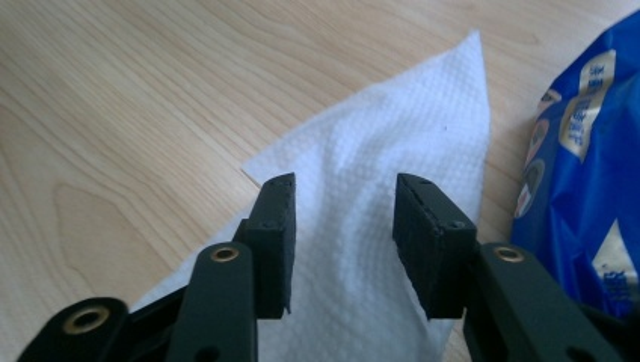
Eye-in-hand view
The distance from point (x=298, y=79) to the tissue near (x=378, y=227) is 8.5 centimetres.
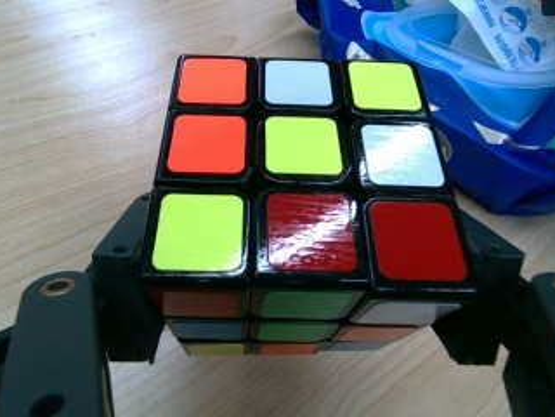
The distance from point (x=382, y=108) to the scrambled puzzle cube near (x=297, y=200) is 3.1 centimetres.
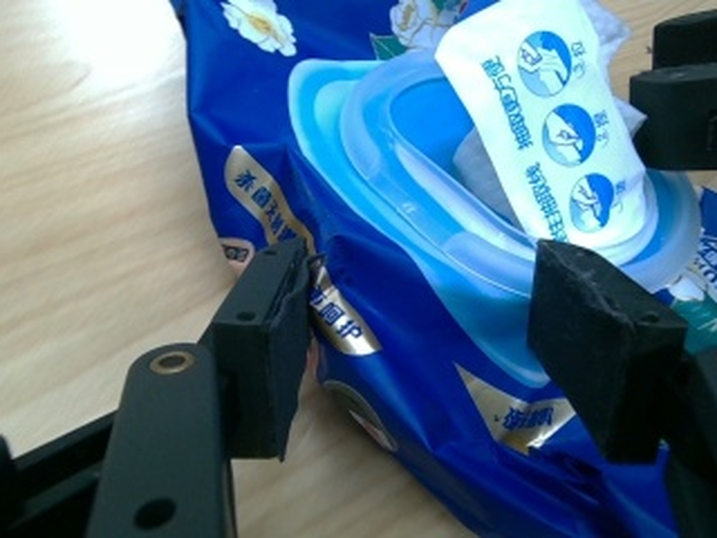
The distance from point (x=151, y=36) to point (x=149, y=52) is 0.9 centimetres.
